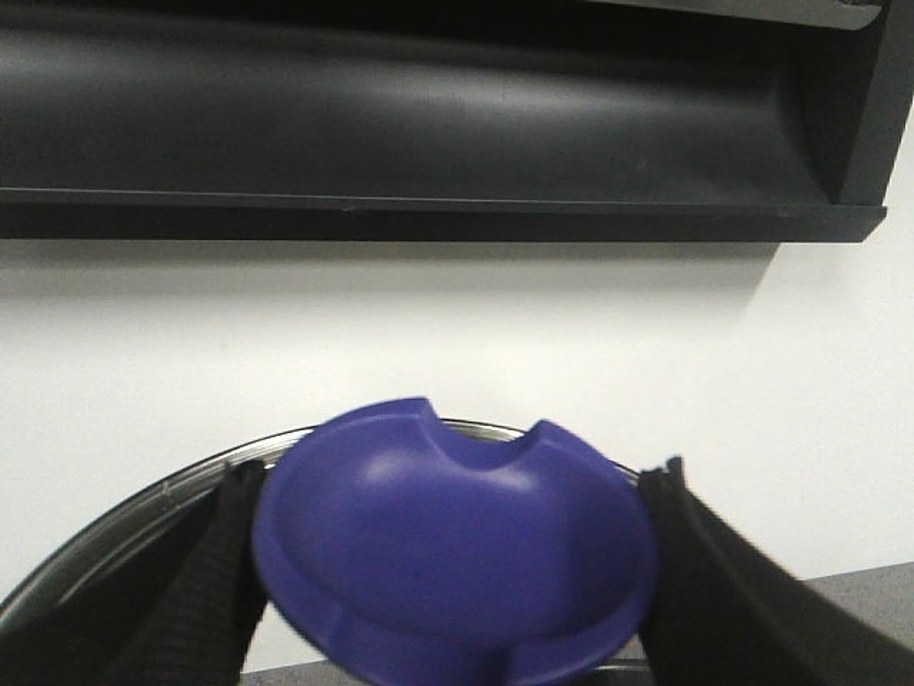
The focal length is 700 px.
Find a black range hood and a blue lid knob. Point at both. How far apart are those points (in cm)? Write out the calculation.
Black range hood: at (563, 120), depth ~ 38.0 cm
Blue lid knob: at (430, 553), depth ~ 10.6 cm
Difference in the image plane ~ 15.3 cm
Depth difference = 38.0 - 10.6 = 27.4 cm
Total distance = sqrt(difference in the image plane**2 + depth difference**2) = sqrt(15.3**2 + 27.4**2) = 31.4 cm
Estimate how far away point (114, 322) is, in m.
0.376
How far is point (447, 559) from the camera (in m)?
0.105
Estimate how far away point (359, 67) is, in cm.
35.0
